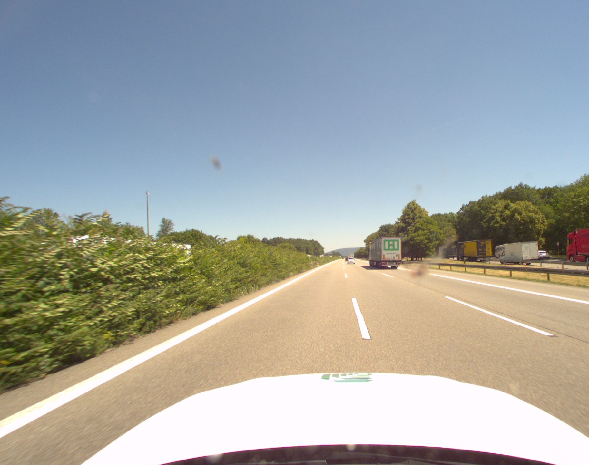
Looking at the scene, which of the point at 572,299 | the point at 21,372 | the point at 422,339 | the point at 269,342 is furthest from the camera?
the point at 572,299

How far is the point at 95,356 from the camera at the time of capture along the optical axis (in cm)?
548

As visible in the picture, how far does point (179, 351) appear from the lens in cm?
548

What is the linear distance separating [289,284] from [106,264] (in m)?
12.1

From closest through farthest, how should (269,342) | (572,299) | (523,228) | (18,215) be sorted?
1. (269,342)
2. (18,215)
3. (572,299)
4. (523,228)

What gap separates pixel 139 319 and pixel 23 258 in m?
2.19

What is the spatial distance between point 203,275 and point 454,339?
26.4 feet

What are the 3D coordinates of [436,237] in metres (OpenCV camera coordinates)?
(35.92, 1.24, 73.76)

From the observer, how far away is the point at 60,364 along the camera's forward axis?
4853 mm

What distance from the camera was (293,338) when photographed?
5896mm

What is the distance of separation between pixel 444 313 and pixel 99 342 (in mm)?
7489

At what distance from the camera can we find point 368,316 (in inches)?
303

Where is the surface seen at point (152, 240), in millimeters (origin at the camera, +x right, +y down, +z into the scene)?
(-3844, 252, 9498)

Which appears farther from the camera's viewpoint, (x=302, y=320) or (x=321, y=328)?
(x=302, y=320)

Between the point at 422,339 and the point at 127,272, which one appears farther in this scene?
the point at 127,272

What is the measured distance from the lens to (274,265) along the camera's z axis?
2128 cm

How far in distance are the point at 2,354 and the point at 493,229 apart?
87354 mm

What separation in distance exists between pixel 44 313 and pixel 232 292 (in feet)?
24.1

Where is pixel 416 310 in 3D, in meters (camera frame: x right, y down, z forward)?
(3.47, 2.16, 8.23)

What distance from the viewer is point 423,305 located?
29.5 feet

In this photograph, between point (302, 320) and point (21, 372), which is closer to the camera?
point (21, 372)

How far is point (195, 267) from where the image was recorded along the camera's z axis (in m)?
10.8

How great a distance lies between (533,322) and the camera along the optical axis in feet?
20.1
